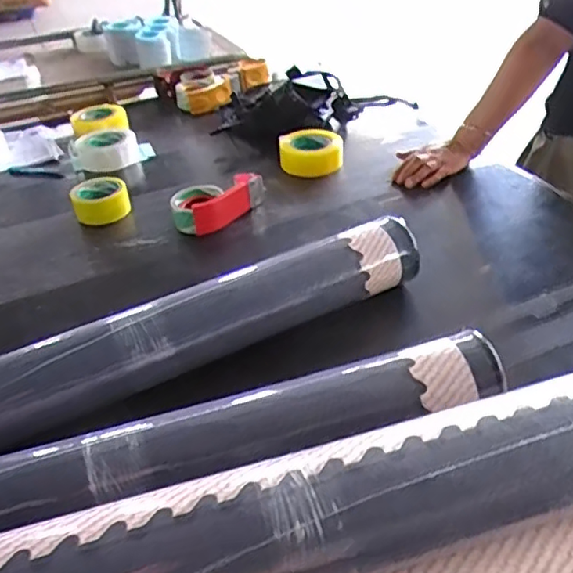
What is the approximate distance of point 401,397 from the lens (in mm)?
593

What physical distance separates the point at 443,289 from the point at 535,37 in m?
0.520

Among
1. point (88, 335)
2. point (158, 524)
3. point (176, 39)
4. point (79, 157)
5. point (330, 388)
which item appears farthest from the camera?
point (176, 39)

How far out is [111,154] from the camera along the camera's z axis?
121.3 centimetres

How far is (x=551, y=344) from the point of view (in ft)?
2.562

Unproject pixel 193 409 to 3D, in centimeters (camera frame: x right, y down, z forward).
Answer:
(-9.2, 12.2, 59.3)

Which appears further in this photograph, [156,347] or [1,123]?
[1,123]

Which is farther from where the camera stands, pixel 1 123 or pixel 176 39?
pixel 176 39

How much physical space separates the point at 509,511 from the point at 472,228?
663mm

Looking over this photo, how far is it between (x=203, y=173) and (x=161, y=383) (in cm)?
67.5

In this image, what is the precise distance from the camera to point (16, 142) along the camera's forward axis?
1.295 metres

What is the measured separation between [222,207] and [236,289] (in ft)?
1.021

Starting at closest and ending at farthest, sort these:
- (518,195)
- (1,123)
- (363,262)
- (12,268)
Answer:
(363,262) < (12,268) < (518,195) < (1,123)

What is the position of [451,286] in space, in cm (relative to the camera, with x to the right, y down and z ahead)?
(23.7, 0.1, 86.0)

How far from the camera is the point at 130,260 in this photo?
98.0 centimetres

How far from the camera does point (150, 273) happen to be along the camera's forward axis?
93.5 centimetres

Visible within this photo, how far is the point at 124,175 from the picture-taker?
121.1 cm

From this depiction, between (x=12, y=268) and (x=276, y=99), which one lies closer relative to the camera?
(x=12, y=268)

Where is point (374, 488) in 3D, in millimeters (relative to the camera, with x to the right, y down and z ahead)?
(60, 138, 410)

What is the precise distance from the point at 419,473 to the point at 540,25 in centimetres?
91.4

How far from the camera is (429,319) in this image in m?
0.809

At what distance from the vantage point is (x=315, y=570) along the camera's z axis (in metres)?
0.404

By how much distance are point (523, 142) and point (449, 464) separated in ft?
3.704
